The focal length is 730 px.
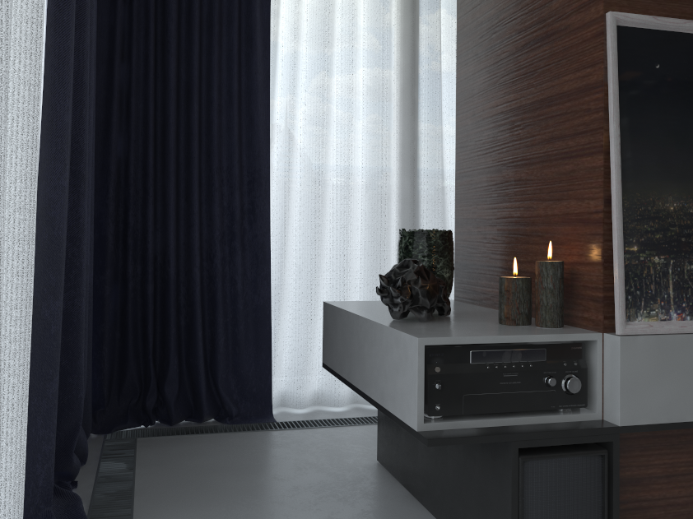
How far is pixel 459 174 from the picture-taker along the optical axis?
230 cm

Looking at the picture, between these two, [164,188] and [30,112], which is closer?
[30,112]

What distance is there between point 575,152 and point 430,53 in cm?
152

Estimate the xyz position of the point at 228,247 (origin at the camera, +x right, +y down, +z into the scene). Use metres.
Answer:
(-0.45, -0.05, 2.79)

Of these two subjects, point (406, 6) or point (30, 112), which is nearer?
point (30, 112)

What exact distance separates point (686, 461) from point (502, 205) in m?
0.78

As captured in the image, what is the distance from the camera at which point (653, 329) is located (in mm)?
1559

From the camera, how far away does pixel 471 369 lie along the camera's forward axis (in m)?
1.52

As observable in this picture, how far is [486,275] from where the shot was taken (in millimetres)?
2129

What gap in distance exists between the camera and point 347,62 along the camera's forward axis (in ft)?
9.71

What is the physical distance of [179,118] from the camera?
2.74m

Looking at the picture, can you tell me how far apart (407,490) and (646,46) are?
1305mm

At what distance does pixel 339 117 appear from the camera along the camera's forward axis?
117 inches

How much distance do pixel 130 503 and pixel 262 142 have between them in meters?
1.39

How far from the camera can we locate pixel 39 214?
1542mm

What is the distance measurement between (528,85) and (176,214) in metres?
1.42

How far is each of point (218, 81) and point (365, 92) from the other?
642 mm

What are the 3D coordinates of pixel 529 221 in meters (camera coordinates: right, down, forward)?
(0.48, -0.10, 1.88)

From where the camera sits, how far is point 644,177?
5.17ft

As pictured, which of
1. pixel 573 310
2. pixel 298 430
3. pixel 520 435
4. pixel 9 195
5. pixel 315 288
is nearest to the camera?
pixel 9 195

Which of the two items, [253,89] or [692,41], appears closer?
[692,41]

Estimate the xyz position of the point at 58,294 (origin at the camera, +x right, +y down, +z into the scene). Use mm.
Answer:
(-654, 77, 1662)

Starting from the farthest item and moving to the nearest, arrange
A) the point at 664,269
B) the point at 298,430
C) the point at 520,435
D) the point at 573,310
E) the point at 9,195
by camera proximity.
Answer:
the point at 298,430, the point at 573,310, the point at 664,269, the point at 520,435, the point at 9,195
